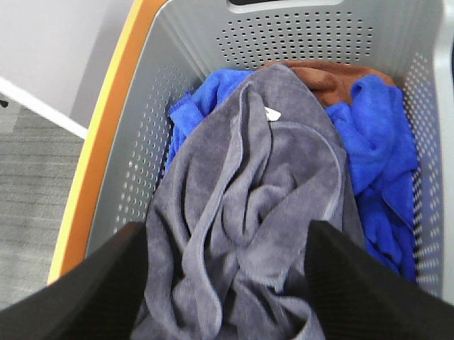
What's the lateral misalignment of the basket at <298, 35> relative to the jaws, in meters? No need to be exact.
0.08 meters right
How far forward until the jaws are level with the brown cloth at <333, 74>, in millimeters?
307 millimeters
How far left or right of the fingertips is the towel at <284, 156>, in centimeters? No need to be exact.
6 centimeters right
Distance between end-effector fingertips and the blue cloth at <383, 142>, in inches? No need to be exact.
10 inches
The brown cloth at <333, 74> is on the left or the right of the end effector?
right
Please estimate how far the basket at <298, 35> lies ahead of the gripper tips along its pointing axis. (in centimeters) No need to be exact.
30 centimeters
